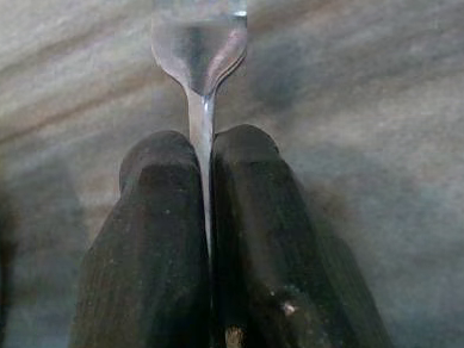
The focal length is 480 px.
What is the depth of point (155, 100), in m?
0.148
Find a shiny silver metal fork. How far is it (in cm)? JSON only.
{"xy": [198, 1], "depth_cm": 12.6}
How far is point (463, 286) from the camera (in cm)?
8.4
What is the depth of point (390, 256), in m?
0.092
